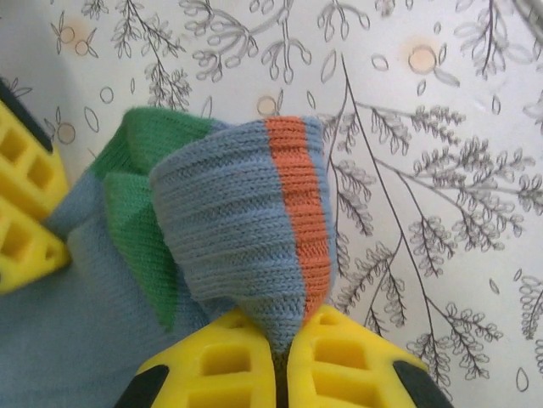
What's the camera depth reading for the blue-grey sock at 229,229?
Answer:
Approximately 3.0 inches.
Checking: how far is the point at 299,354 from my camera right now?
Answer:
Approximately 2.6 inches.
Depth to the point at 376,138, please.
Answer:
Approximately 4.4 inches.
depth of the point at 237,346
Answer:
Approximately 2.8 inches.
Work out how far the point at 314,321 is from the camera's viewpoint.
Answer:
Approximately 3.2 inches.
Tell me the distance between the blue-grey sock at 229,229 and the point at 70,226.
Answer:
Approximately 3.0 inches.
distance the point at 237,346 and the point at 299,354
Answer:
Approximately 0.6 inches.
